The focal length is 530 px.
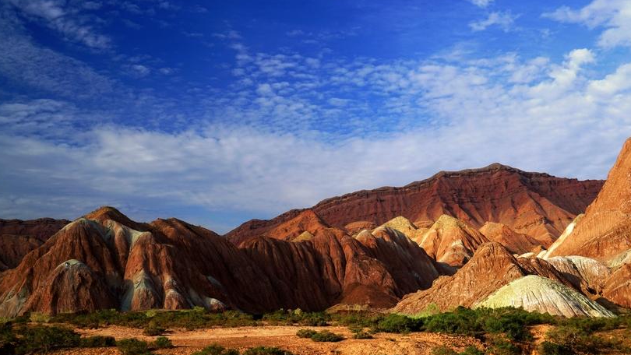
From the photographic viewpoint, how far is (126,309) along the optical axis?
52901 mm

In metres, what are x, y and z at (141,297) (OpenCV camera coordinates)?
(-17.57, 12.16, 53.56)

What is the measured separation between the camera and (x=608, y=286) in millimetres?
55965

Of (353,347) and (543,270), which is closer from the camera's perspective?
(353,347)

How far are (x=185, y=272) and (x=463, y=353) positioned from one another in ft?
148

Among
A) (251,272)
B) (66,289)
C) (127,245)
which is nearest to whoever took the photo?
(66,289)

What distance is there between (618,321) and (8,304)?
53983 millimetres

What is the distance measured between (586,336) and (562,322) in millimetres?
2250

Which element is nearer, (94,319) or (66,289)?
(94,319)

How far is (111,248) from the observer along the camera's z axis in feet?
199

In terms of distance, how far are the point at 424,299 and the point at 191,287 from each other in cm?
2566

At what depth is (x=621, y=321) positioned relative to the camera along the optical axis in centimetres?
2521

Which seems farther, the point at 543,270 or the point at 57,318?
the point at 543,270

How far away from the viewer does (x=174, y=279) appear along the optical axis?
57.6 m

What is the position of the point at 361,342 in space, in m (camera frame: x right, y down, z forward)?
(1.85, 6.61, 20.93)

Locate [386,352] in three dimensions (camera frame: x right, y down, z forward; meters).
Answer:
(2.66, 6.53, 19.55)

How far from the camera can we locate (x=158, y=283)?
5679 centimetres

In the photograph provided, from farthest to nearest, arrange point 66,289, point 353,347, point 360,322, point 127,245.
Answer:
point 127,245
point 66,289
point 360,322
point 353,347

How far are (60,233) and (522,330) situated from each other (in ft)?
176

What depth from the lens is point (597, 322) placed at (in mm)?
25036

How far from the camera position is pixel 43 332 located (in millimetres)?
21536

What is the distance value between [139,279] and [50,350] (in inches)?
1486

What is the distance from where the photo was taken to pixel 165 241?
65554 millimetres
